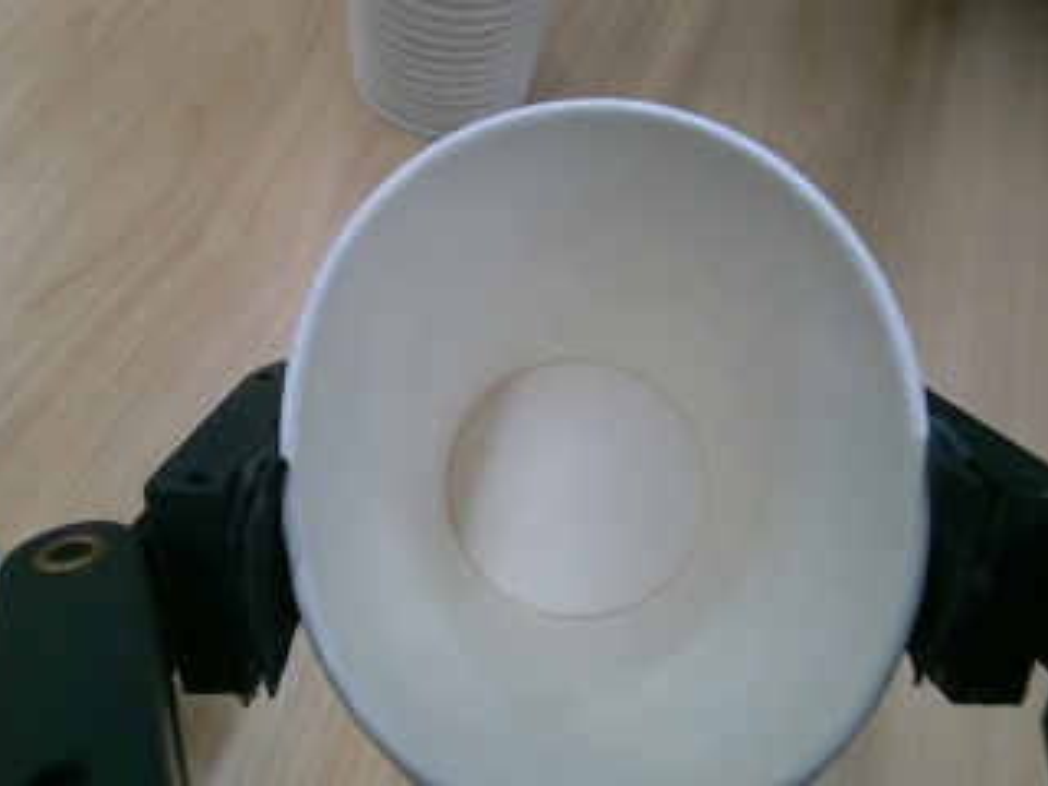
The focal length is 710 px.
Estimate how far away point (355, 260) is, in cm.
8.3
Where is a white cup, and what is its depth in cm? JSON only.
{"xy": [607, 417], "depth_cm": 13.9}
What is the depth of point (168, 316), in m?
0.23
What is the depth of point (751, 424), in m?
0.11
